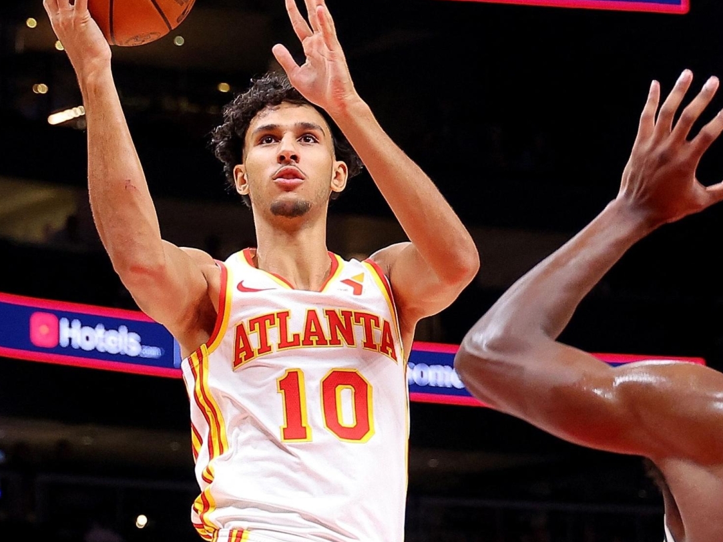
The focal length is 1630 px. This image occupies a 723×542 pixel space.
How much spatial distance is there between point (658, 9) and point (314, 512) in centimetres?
1451

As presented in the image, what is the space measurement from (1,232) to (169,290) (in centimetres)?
2082

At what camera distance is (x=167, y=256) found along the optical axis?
169 inches

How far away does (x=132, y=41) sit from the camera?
15.4ft

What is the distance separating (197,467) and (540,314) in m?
1.74

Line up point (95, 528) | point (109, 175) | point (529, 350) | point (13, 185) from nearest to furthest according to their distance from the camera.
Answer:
point (529, 350) < point (109, 175) < point (95, 528) < point (13, 185)

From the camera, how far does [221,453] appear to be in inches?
171

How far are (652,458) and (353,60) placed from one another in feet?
70.1

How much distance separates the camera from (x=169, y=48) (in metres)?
25.1

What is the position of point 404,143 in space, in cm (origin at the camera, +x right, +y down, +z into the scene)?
(55, -163, 2094)

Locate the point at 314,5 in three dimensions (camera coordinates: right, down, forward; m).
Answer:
(-0.12, -0.67, 4.12)

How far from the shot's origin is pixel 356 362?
440cm

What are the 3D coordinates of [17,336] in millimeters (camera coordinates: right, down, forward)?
(-3169, 604, 15328)

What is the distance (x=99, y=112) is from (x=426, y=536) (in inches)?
547

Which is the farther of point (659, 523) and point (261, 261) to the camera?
point (659, 523)

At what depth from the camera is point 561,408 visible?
2731 mm

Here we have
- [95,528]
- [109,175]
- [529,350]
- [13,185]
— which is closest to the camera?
[529,350]

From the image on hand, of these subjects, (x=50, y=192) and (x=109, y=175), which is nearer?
(x=109, y=175)

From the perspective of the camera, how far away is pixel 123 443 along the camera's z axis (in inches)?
1057

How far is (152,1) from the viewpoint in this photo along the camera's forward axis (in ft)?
15.2

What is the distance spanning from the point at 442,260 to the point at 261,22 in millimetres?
20384

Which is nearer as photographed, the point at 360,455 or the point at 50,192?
the point at 360,455

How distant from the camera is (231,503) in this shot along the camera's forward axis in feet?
14.0
